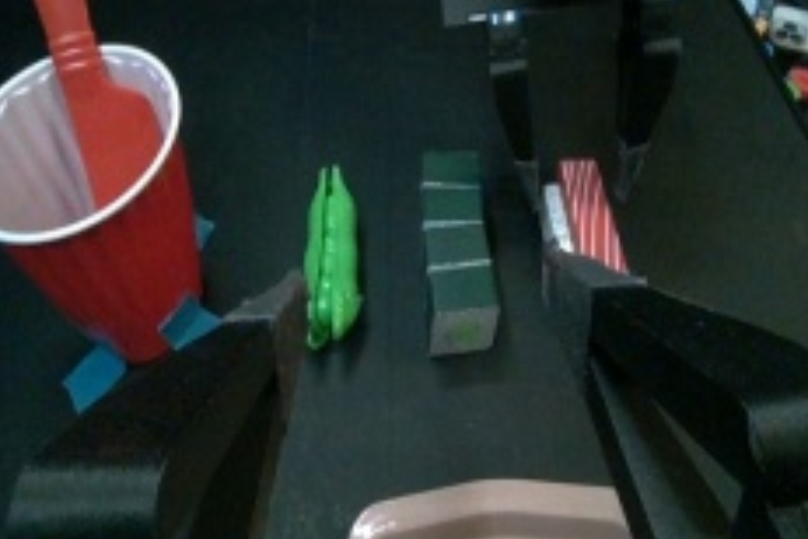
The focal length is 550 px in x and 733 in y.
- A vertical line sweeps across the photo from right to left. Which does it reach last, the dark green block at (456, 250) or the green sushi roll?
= the green sushi roll
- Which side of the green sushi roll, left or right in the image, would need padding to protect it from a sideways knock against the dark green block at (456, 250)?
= right
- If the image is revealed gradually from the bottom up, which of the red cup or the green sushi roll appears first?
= the green sushi roll
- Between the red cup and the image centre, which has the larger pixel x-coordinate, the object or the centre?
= the centre
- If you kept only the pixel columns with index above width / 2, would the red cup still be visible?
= no
